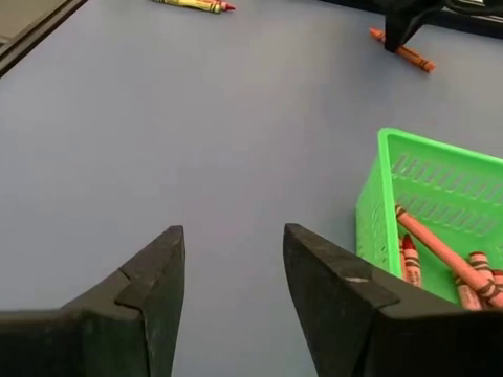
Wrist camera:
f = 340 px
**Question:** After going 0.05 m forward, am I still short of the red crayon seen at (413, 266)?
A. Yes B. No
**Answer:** A.

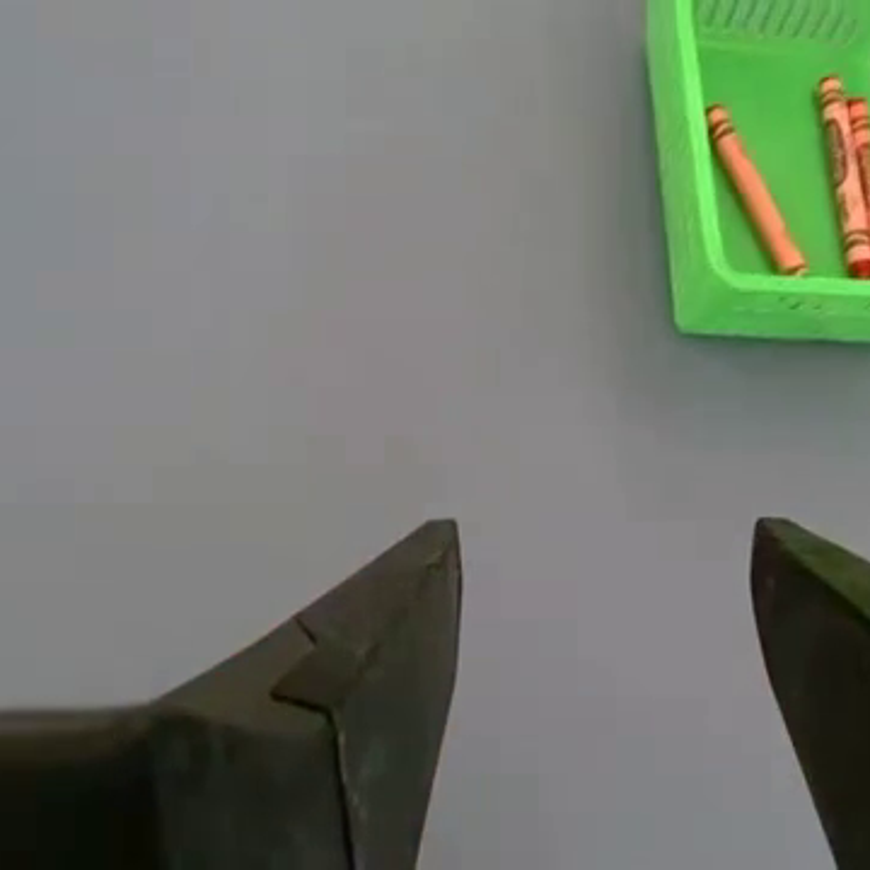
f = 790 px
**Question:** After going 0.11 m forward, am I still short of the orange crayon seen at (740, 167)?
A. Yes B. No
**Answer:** A.

